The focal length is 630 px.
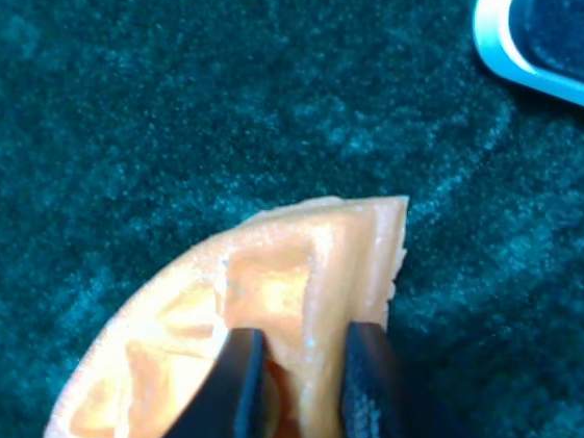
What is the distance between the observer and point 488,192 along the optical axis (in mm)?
175

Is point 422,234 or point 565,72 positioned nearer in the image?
point 565,72

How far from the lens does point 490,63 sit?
0.522 feet

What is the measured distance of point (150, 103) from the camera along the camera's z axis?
16.1 cm

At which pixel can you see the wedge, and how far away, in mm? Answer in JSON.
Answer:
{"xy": [289, 274], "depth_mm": 122}

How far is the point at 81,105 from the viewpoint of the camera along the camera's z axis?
0.16 m

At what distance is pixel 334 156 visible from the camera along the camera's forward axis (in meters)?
0.17

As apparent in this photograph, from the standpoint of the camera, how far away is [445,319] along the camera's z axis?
0.597 ft

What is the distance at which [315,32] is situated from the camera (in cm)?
16.1

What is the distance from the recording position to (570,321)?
18.6 cm

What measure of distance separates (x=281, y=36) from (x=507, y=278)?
9.1cm

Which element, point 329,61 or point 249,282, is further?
point 329,61

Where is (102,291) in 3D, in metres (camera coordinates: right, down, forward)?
(-0.051, 0.020, 0.170)

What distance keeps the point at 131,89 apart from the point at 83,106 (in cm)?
1.3

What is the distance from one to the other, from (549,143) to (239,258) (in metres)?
0.10

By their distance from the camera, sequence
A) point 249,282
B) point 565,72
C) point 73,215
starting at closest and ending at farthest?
point 249,282
point 565,72
point 73,215

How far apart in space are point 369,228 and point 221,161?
2.15 inches

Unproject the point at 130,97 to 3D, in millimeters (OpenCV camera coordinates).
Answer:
(-41, -31, 160)
